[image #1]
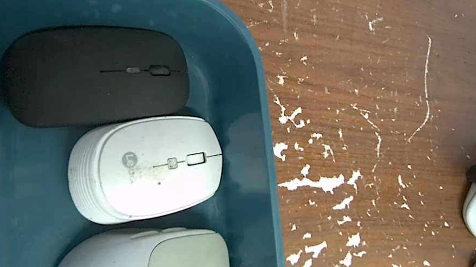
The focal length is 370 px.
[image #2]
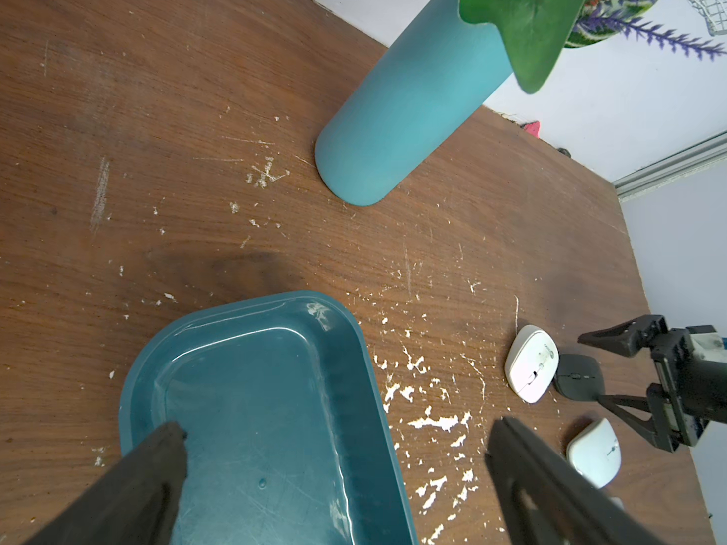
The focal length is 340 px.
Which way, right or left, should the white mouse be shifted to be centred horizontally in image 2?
Left
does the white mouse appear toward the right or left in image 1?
Left
